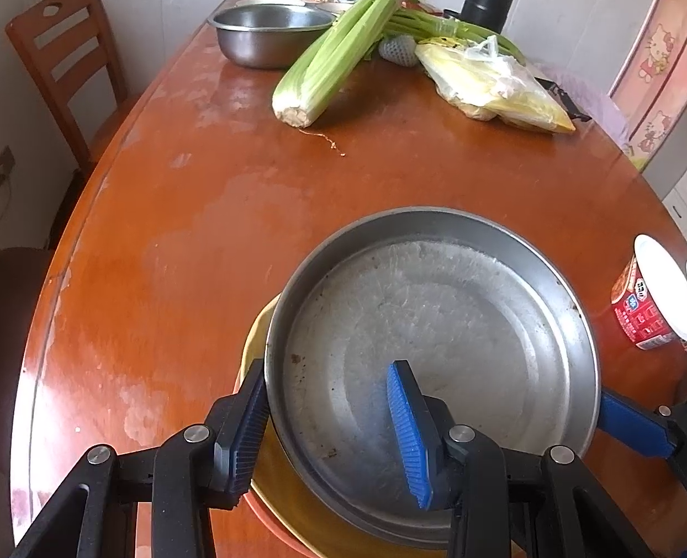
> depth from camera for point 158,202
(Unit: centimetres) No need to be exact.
22 centimetres.
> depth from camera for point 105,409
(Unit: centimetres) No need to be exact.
14 centimetres.
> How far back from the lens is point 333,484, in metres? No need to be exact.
0.11 metres.
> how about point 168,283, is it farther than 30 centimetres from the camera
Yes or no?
No.
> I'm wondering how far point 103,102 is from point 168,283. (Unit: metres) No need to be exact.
1.11 metres.
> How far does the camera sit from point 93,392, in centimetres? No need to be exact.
14 centimetres.
